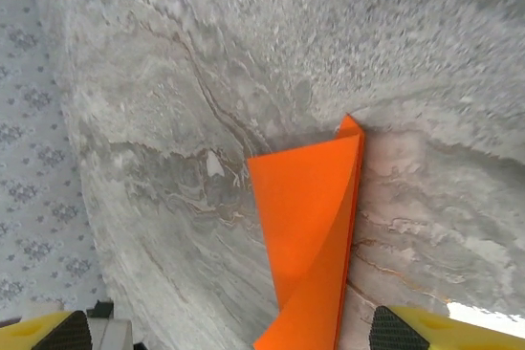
Where is the orange paper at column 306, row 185 left-right relative to the gripper fingers, and how far?
0.036 metres to the right
Tell me how much farther the gripper must advance to line up with the orange paper.
Approximately 0.085 metres
